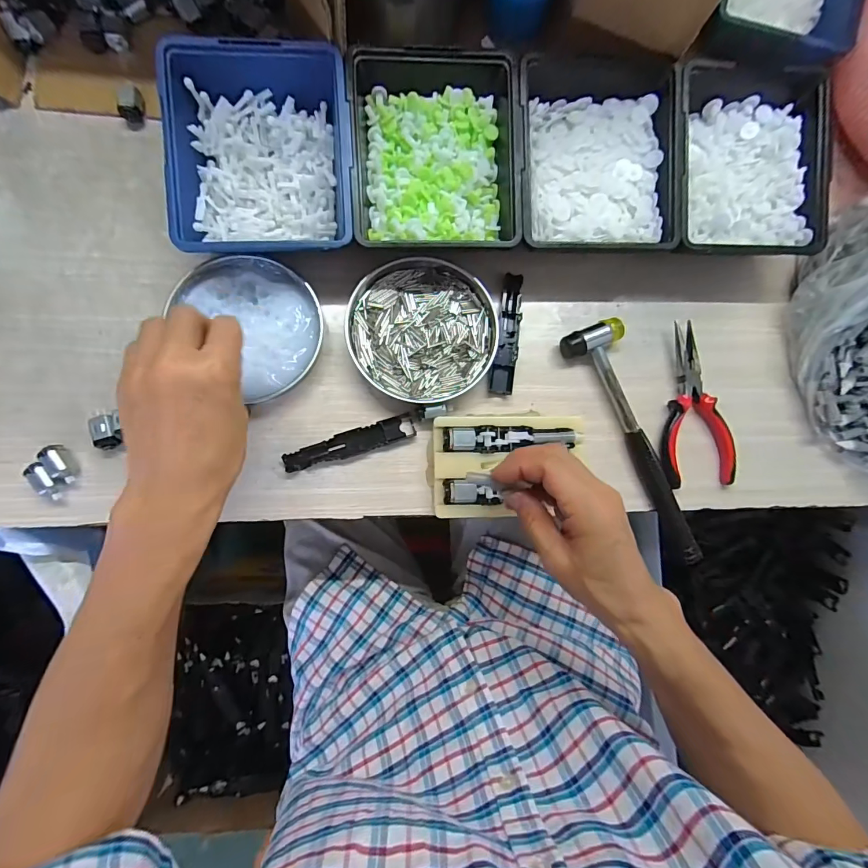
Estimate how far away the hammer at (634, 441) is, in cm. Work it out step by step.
Edges: (602, 319), (685, 564)
Physical size across the view ≈ 24.5 cm
Apparent size = √((685 - 602)² + (564 - 319)²) = 259 px
Focal length ≈ 420 px
Depth = focal length × physical size / apparent size = 420 × 24.5 / 259 = 39.7 cm
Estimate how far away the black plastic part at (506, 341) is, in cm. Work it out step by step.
Edges: (517, 275), (498, 395)
Physical size across the view ≈ 11.8 cm
Apparent size = √((517 - 498)² + (395 - 275)²) = 121 px
Depth = focal length × physical size / apparent size = 420 × 11.8 / 121 = 41.0 cm
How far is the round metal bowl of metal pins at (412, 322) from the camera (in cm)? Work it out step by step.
Edges: (345, 331), (498, 331)
Physical size across the view ≈ 14.3 cm
Apparent size = 498 - 345 = 153 px
Depth = focal length × physical size / apparent size = 420 × 14.3 / 153 = 39.3 cm
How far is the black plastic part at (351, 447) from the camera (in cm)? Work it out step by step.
Edges: (282, 462), (419, 419)
Physical size across the view ≈ 13.1 cm
Apparent size = √((419 - 282)² + (462 - 419)²) = 144 px
Depth = focal length × physical size / apparent size = 420 × 13.1 / 144 = 38.2 cm
